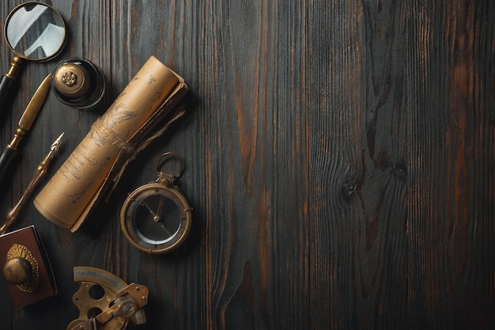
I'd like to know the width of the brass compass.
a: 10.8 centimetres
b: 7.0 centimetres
b
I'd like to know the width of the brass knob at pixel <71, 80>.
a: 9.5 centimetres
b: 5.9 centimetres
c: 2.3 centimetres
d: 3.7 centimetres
d
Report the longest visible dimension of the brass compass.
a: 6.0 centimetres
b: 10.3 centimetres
b
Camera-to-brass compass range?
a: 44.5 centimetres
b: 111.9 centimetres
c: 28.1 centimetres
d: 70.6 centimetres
d
